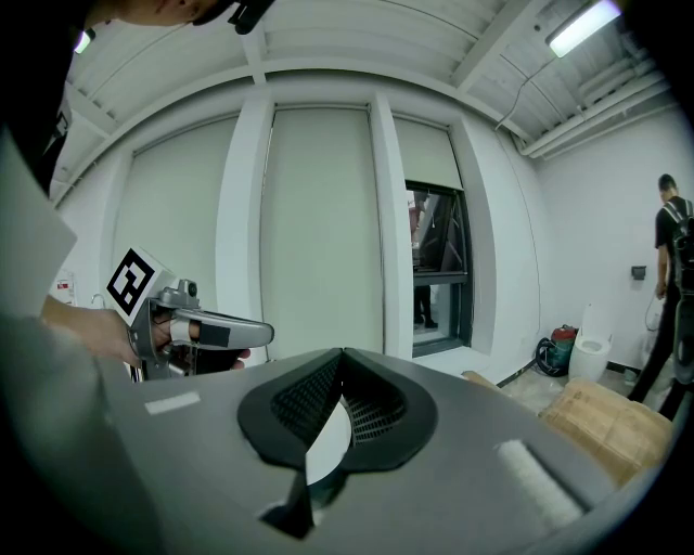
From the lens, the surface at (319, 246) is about 99.8 cm away.
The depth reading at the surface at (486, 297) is 108.8 cm.
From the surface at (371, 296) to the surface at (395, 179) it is 74.2 cm.
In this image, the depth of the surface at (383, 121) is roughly 89.7 cm.
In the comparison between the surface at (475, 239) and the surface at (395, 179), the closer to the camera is the surface at (395, 179).
